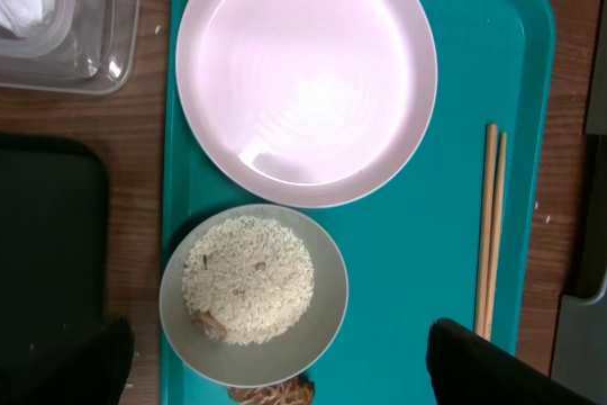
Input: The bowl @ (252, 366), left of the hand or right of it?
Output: The bowl @ (252, 366)? left.
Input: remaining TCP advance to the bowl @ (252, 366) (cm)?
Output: About 10.6 cm along the axis.
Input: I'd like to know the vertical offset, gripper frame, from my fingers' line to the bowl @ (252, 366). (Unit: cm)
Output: Should be 13.9 cm down.
